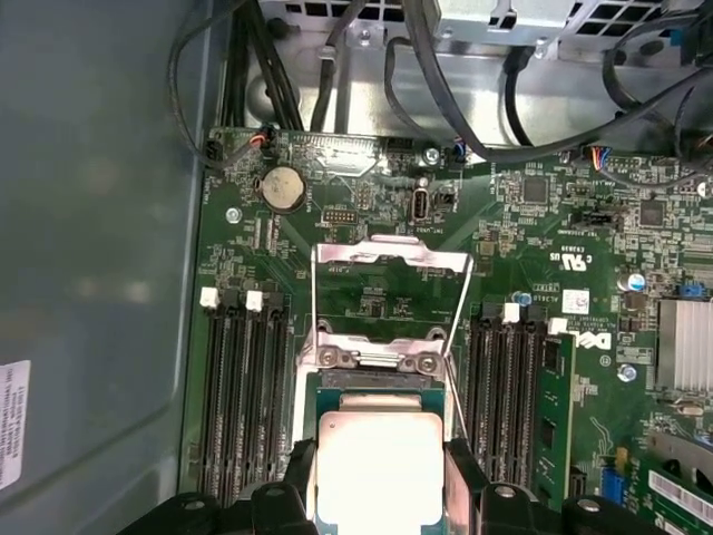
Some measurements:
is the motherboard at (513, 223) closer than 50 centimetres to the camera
yes

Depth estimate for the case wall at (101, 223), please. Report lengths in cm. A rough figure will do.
14 centimetres

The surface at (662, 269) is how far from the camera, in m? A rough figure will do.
0.21 metres

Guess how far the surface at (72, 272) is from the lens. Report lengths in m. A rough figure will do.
0.12 metres

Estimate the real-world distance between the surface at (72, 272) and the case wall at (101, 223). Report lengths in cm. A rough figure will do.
2 centimetres

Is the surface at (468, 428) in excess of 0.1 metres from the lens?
yes

